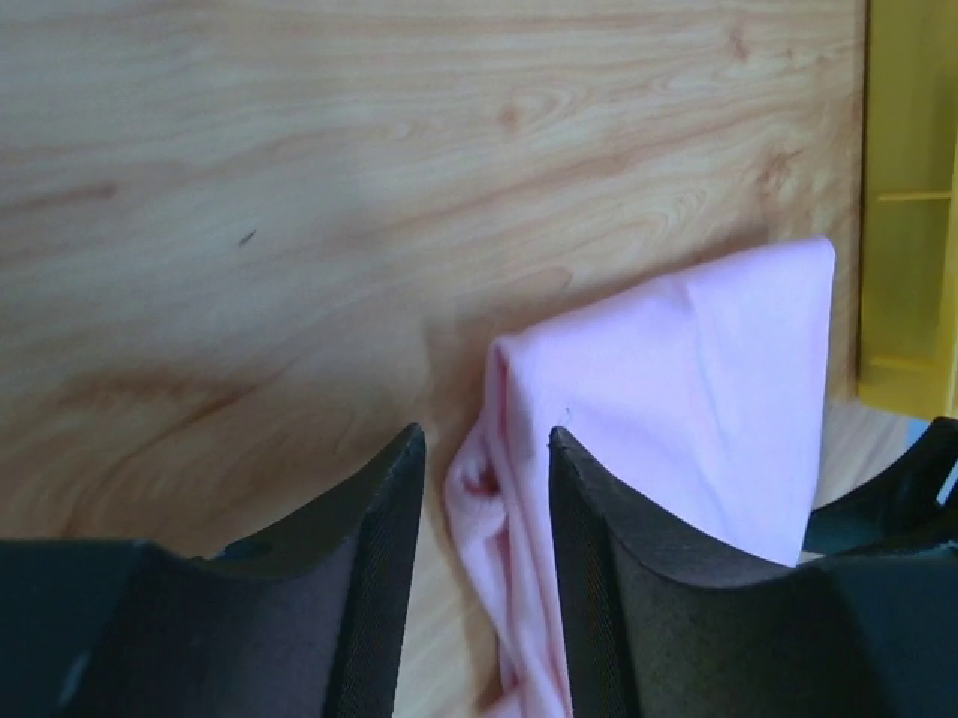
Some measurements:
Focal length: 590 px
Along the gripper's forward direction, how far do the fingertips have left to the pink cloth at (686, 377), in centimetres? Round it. 6 centimetres
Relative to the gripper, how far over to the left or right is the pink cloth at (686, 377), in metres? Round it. right by 0.07 metres
